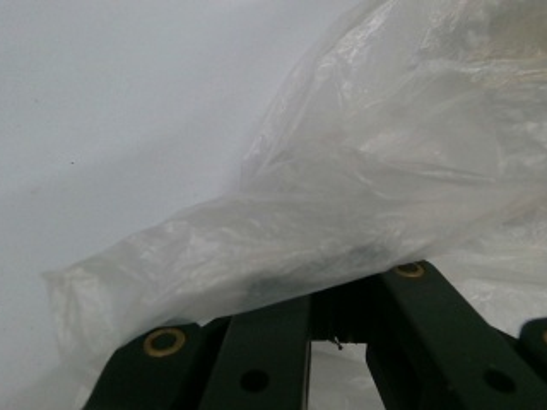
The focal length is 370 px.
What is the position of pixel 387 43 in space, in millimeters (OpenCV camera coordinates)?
(34, -49, 111)

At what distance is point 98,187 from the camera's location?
0.10m

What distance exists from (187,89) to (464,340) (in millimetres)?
99

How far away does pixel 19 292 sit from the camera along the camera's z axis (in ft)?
0.29

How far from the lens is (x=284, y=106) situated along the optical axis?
102 millimetres

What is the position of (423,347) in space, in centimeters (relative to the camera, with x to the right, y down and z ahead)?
(2.2, 2.1, 5.5)

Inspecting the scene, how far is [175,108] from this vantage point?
112 mm

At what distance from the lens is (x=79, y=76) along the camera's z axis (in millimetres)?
107

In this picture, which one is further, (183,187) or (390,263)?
(183,187)

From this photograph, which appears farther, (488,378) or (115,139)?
(115,139)

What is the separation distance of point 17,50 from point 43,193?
43 millimetres

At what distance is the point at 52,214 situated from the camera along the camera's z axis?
9.6 cm

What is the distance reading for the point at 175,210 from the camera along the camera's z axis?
0.320 ft

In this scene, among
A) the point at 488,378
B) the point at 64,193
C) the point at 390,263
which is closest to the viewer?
the point at 488,378

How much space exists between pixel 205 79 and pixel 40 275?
0.07 m

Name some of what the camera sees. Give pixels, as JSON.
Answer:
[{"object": "crumpled film", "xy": [400, 190]}]

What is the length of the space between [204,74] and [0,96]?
0.181ft

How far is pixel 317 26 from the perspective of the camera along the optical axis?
0.446 feet
